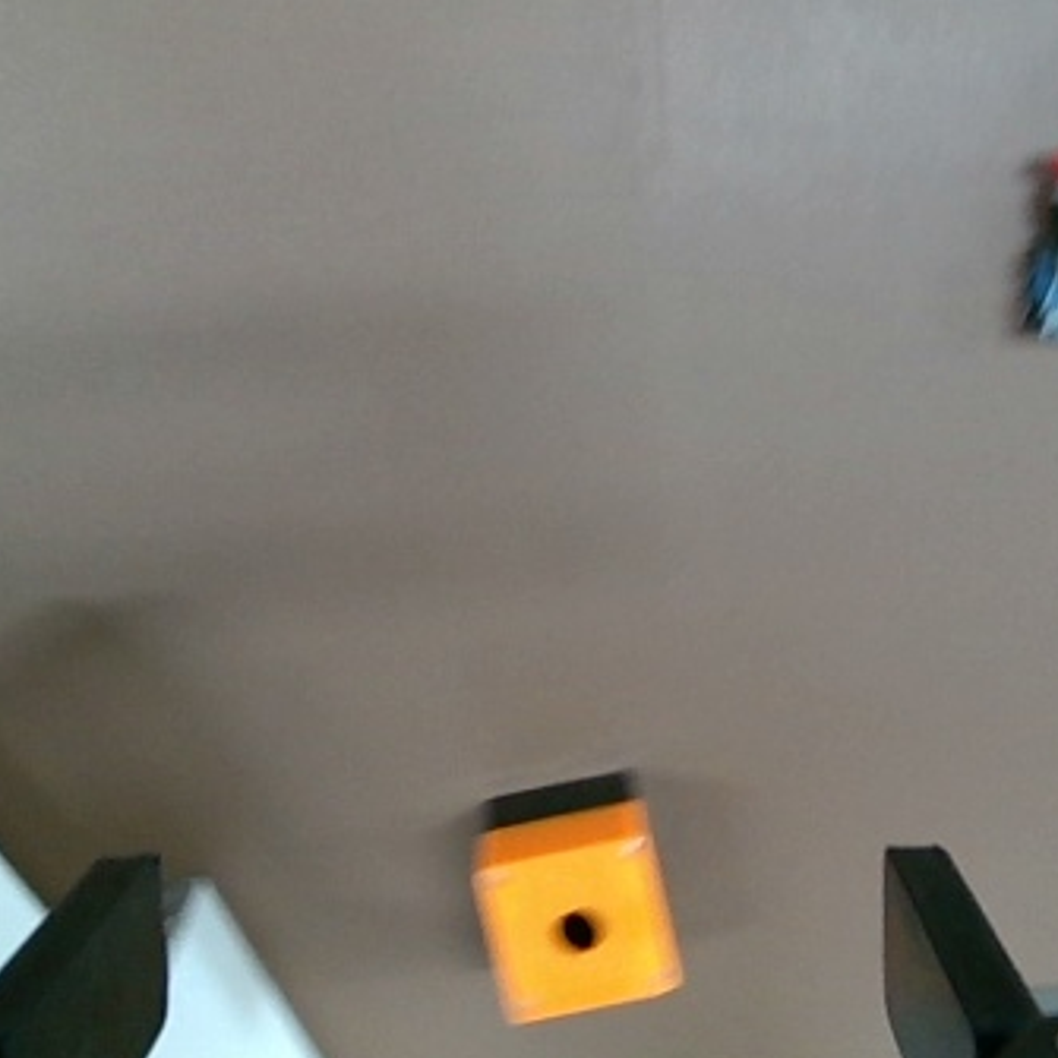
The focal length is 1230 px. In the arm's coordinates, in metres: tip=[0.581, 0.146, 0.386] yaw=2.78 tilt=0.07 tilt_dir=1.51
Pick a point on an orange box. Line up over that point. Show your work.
Orange box: pixel (566, 873)
Going straight down, the gripper lands at: (553, 405)
Offset right in the picture ≈ 0.004 m
Offset up in the picture ≈ -0.193 m
Picture right, in the arm's axes = (cos(yaw), sin(yaw)) = (cos(2.78), sin(2.78)) = (-0.935, 0.354)
Picture up, in the arm's axes = (-sin(yaw), cos(yaw)) = (-0.354, -0.935)
Move = offset right · picture right + offset up · picture up = 0.004 · (-0.935, 0.354) + (-0.193) · (-0.354, -0.935) = (0.065, 0.182) m
Goal = tip + move = (0.581, 0.146) + (0.065, 0.182) = (0.646, 0.328) m
Length of the move = √(0.065² + 0.182²) = 0.193 m
Lined up to begin with (within 0.02 m)? 0.193 ≥ 0.02, so no
